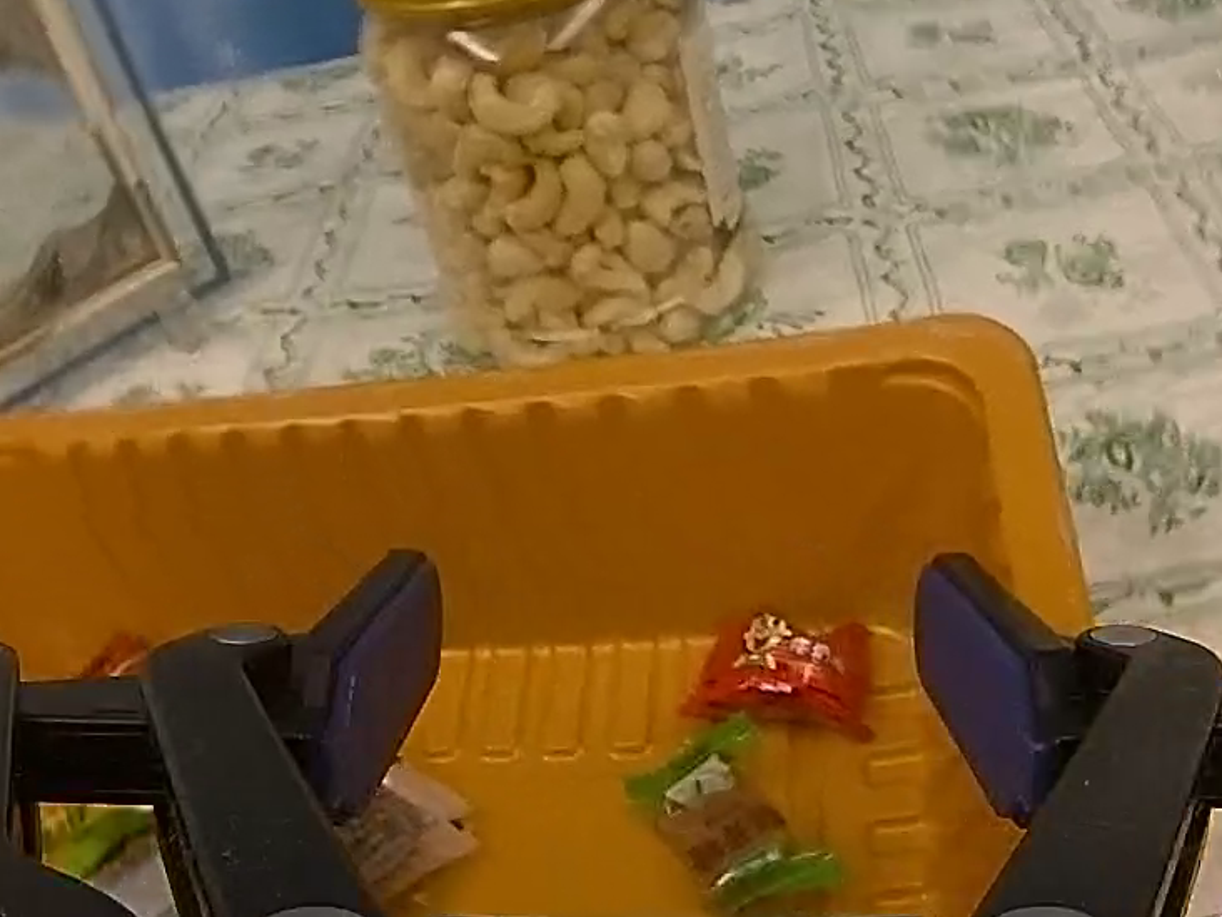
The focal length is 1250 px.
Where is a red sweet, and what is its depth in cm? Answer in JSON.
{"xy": [768, 672], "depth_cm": 24.7}
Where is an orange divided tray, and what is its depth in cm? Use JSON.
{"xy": [601, 513], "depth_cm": 26.4}
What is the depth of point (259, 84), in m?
0.625
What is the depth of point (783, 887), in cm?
21.6
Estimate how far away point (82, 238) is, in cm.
40.5
